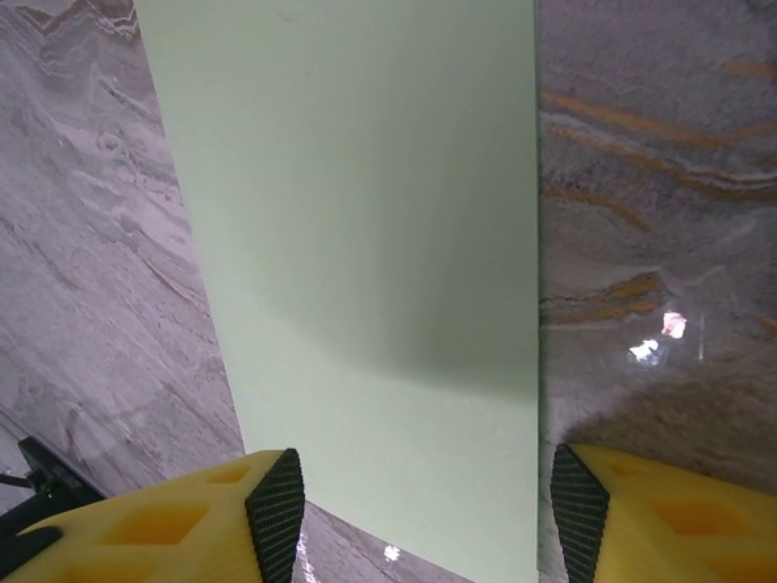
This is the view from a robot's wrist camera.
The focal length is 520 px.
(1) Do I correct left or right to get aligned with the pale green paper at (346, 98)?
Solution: left
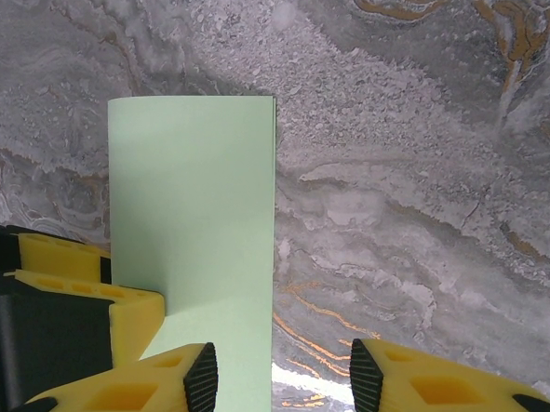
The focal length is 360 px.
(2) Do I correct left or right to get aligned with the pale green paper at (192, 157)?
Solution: left
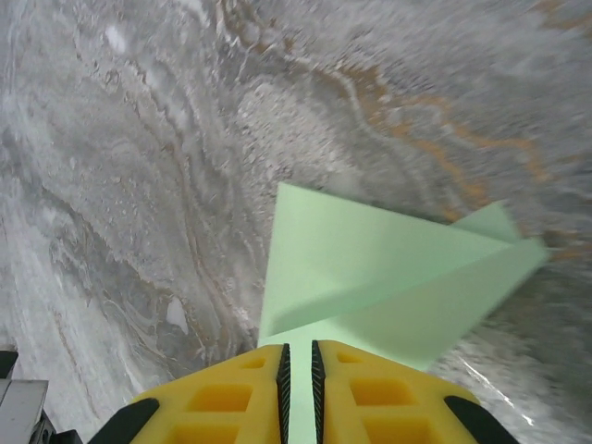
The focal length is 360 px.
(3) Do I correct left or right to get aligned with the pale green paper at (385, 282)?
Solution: right
